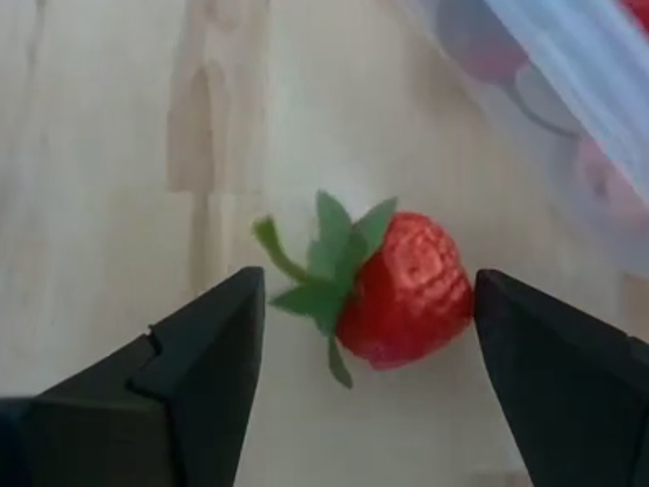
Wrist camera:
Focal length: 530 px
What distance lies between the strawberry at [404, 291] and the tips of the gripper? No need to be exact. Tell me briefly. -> Around 13 millimetres to the strawberry at [404, 291].
